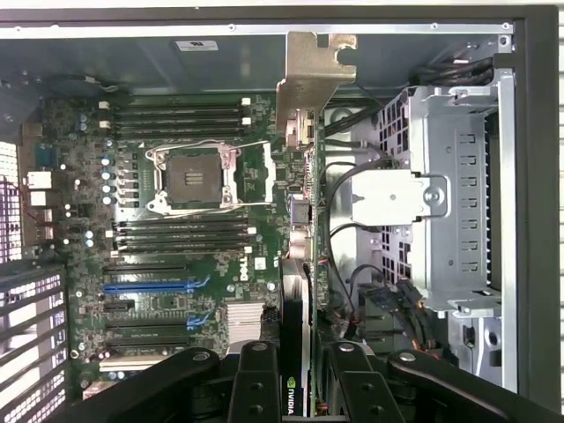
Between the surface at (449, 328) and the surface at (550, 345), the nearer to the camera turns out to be the surface at (550, 345).
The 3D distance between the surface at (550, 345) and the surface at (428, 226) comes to 120 mm.
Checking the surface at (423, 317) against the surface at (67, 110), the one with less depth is the surface at (423, 317).
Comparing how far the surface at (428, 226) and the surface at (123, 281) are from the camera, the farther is the surface at (123, 281).
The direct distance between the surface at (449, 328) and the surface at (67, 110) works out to 441 mm.
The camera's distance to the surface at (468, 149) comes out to 305 mm.
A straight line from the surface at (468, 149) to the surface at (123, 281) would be 368 mm long.
